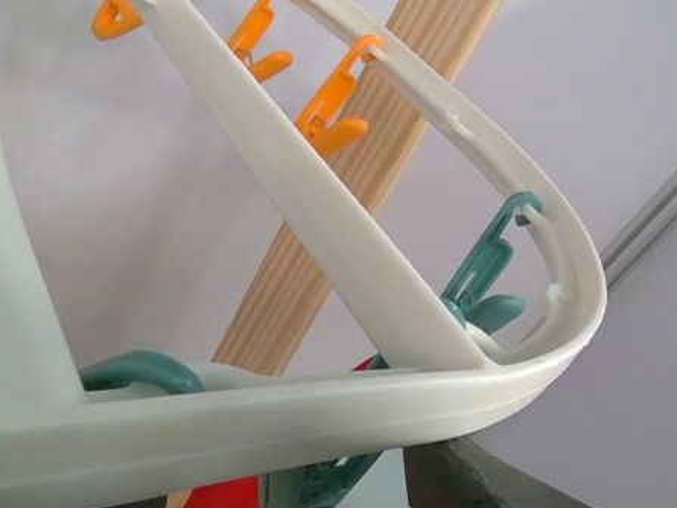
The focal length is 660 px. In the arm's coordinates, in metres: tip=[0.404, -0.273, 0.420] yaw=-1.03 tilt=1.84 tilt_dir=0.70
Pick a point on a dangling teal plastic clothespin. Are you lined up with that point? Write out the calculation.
Dangling teal plastic clothespin: at (301, 492)
Where the gripper would land if it went straight down: (287, 420)
Gap right in the picture ~ 0.007 m
Gap up in the picture ~ -0.014 m
Picture right, in the arm's axes = (cos(yaw), sin(yaw)) = (cos(-1.03), sin(-1.03)) = (0.515, -0.857)
Picture up, in the arm's axes = (-sin(yaw), cos(yaw)) = (0.857, 0.515)
Move = gap right * picture right + gap up * picture up = 0.007 * (0.515, -0.857) + (-0.014) * (0.857, 0.515) = (-0.008, -0.013) m
New position = tip + move = (0.404, -0.273) + (-0.008, -0.013) = (0.396, -0.286) m
Distance to move = sqrt((-0.008)**2 + (-0.013)**2) = 0.015 m
Lined up (within 0.02 m)? 0.015 < 0.02, so yes
